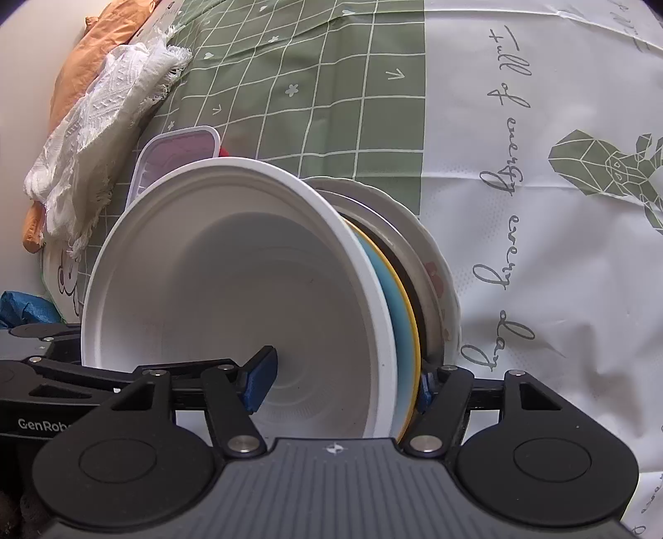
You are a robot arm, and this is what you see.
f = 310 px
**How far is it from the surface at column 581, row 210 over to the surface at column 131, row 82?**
It's about 55.0 centimeters.

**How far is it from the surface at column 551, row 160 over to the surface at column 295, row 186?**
It's about 18.0 centimeters.

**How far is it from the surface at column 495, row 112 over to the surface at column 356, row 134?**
It's about 10.8 centimeters.

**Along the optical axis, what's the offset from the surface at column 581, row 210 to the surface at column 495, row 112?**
Looks like 2.7 centimeters.

